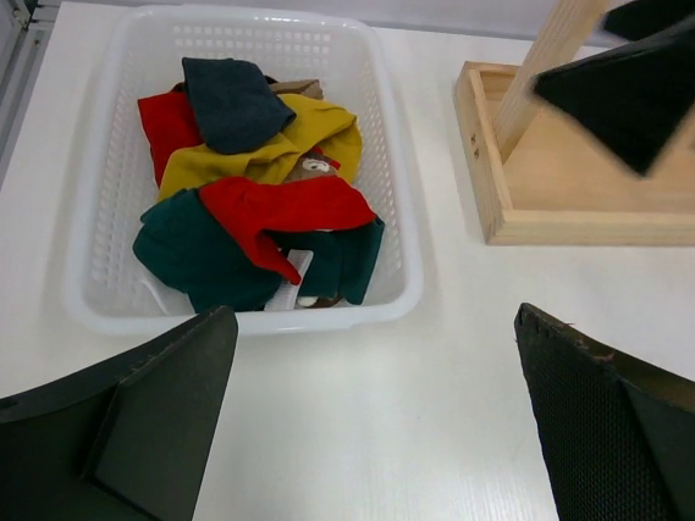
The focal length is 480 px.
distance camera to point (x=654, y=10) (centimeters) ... 27
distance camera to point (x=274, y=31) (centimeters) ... 51
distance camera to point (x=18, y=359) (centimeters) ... 41
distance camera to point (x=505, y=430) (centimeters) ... 43
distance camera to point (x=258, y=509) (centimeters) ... 38
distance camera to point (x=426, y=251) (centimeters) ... 51
